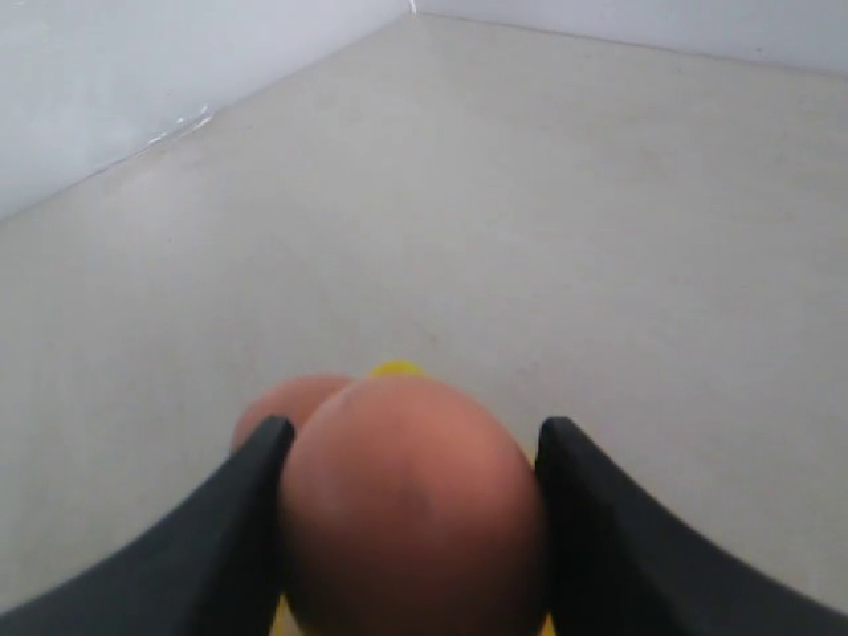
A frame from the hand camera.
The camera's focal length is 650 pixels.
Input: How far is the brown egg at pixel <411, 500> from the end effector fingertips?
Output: 34 mm
